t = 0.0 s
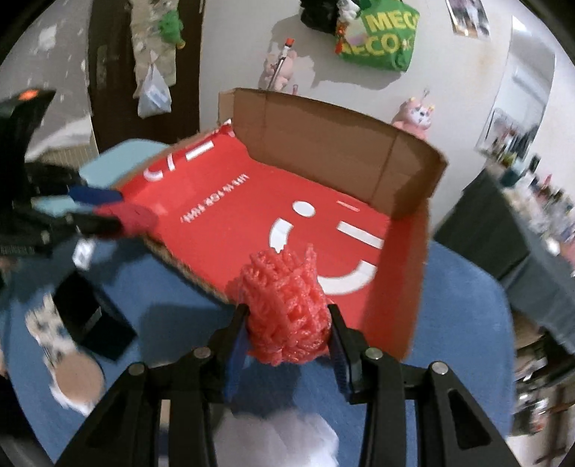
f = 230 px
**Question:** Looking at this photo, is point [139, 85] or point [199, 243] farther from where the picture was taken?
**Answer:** point [139, 85]

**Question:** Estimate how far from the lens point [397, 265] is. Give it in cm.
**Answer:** 24.5 cm

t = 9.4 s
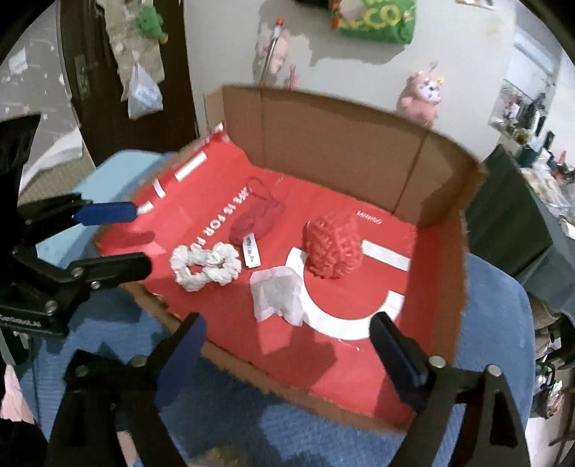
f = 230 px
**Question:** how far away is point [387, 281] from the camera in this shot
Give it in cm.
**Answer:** 23.3 cm

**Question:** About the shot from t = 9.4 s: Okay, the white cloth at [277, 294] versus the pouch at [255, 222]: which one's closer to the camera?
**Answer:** the white cloth

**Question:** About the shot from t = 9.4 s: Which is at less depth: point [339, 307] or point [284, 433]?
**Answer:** point [284, 433]

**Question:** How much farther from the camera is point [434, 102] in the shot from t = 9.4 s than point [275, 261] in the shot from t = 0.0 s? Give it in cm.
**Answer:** 56.7 cm

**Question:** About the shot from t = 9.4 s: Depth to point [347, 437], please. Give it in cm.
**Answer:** 13.3 cm

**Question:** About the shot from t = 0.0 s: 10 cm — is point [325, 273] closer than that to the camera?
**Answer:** no

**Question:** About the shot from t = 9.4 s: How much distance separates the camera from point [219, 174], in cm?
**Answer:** 31.8 cm

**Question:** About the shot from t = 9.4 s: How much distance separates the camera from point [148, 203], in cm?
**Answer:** 25.0 cm

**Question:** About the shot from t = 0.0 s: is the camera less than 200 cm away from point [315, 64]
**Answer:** yes

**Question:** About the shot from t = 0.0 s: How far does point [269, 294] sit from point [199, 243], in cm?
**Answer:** 18.2 cm

